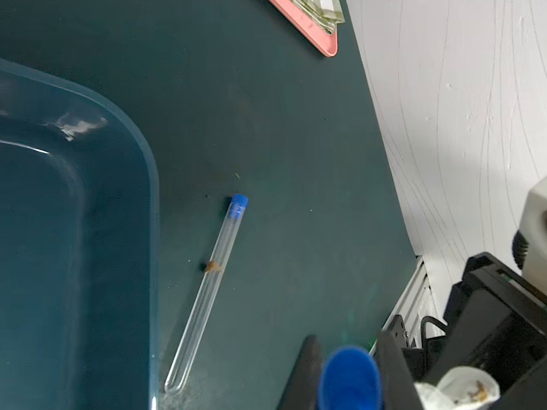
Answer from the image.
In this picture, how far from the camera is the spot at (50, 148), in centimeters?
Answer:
24.1 cm or so.
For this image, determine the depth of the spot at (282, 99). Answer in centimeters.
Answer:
It's about 43.7 cm away.
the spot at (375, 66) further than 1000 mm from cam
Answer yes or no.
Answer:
No
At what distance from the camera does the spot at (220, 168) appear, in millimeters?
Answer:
Roughly 348 mm.
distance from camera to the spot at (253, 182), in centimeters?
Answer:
It's about 37.8 cm away.
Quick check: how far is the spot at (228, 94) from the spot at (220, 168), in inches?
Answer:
About 3.2 in apart.
